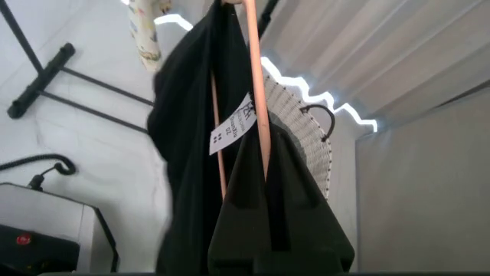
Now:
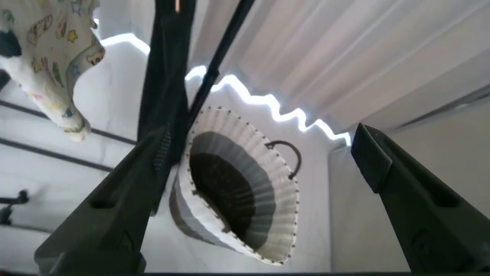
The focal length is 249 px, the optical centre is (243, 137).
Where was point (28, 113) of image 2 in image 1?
[87, 80]
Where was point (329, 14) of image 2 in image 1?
out of view
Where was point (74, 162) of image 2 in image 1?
[123, 125]
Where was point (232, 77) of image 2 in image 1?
[265, 59]
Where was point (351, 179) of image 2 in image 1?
[379, 162]
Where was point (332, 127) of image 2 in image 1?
[359, 112]
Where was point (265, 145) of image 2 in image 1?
[300, 109]
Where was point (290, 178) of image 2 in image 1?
[323, 140]
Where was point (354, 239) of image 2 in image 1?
[382, 218]
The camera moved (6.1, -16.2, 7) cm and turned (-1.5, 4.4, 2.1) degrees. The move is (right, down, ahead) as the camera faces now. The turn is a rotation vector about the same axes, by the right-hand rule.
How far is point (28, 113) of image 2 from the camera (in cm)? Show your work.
Match in image 1: (87, 80)
Lens distortion: small
Corrected for the turn = (87, 80) rotated by (1.5, -4.4, -2.1) degrees = (56, 76)
Disparity in y = 76 - 113 = -37 px
Pixels from centre = 76 - 137 = -61 px
Depth = (focal length * move down - pixels from centre * move ahead) / disparity = (249 * (-16.2) - (-61) * 7) / (-37) = (-4033.8 - (-427)) / (-37) = -3606.8 / (-37) = 97.5 cm
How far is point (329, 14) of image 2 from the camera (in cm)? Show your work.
Match in image 1: out of view, so can't triangulate
Depth by eye: about 95.7 cm
